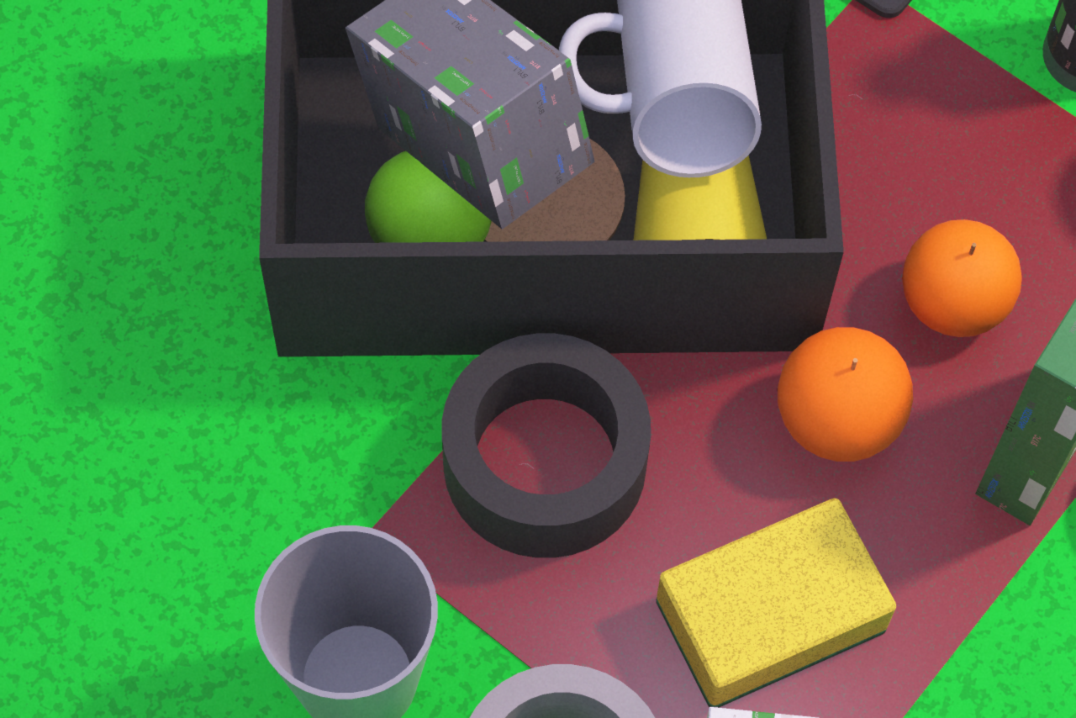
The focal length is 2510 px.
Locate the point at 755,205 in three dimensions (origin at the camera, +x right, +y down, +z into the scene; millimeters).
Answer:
(119, -84, 1368)

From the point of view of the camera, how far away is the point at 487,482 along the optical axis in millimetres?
1311

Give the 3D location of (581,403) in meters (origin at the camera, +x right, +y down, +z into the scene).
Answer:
(0.024, 0.025, 1.376)

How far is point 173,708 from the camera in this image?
1.308 m

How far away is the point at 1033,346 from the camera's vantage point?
4.598 ft

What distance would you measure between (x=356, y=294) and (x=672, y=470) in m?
0.199

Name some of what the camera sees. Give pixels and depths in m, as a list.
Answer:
- cup (348, 621): 1.319 m
- sponge (774, 603): 1.293 m

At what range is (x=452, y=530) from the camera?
1.350 m

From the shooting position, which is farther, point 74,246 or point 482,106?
point 74,246

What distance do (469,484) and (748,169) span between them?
0.782 ft

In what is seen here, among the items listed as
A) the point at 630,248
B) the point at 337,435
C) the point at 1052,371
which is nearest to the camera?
the point at 1052,371

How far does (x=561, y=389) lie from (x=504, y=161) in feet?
0.474

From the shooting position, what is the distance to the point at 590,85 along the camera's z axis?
4.808ft

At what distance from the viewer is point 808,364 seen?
132.8cm

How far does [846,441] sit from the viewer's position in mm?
1324

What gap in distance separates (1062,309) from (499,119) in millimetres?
356

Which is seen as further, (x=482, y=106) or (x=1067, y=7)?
(x=1067, y=7)

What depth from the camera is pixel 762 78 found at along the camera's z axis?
146.9 centimetres
